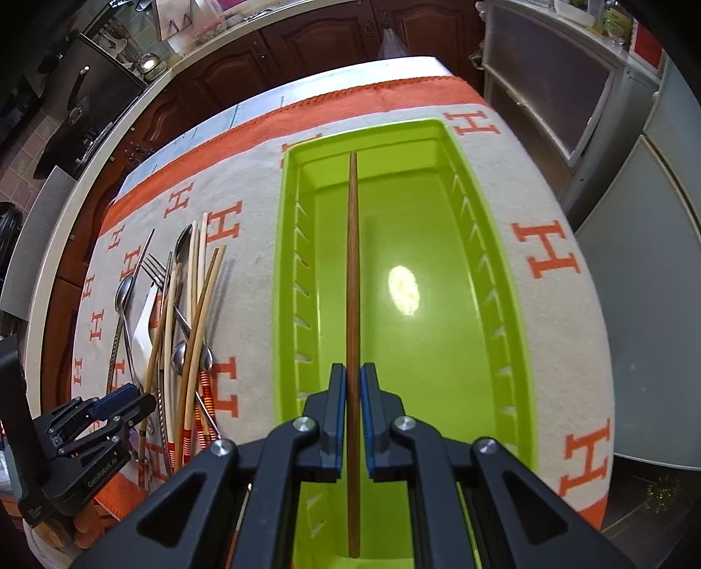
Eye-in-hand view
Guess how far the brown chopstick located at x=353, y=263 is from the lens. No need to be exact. The brown chopstick located at x=353, y=263 lies at roughly 14cm from the camera.
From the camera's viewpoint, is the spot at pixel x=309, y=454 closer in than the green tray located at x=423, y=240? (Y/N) Y
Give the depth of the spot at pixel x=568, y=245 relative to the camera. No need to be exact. The z-distance from the camera to the spot at pixel x=568, y=245 is 15cm.
